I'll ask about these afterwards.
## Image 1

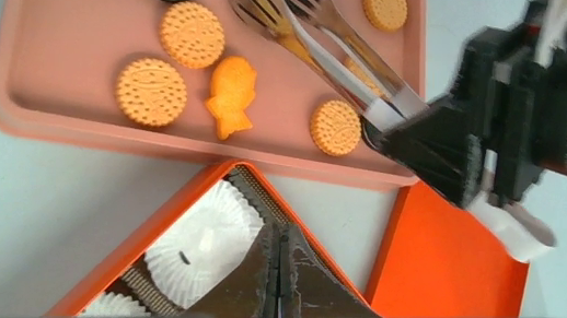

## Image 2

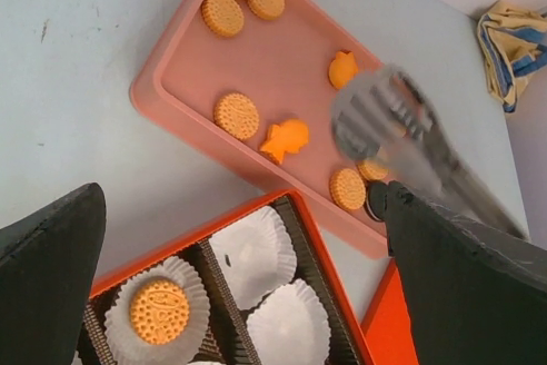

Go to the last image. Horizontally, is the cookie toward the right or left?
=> left
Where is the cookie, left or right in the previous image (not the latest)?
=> left
